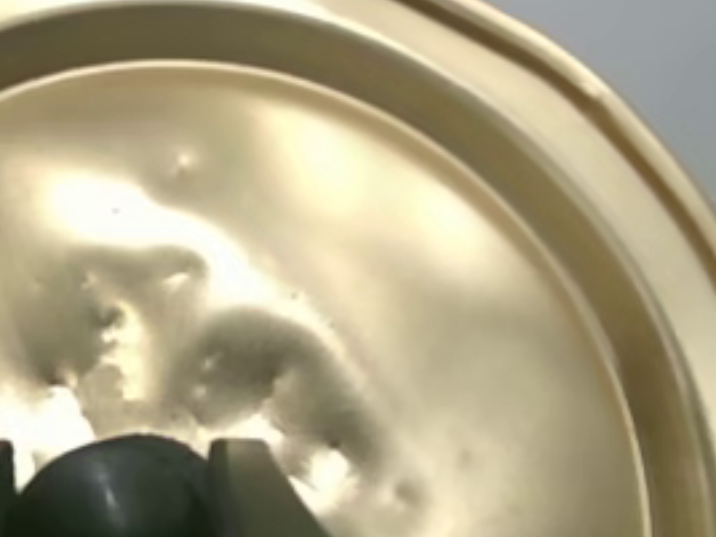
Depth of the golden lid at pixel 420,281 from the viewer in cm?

14.9

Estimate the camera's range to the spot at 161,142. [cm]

14.9

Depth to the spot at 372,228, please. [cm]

15.0

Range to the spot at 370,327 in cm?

14.8

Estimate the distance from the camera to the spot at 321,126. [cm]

15.1

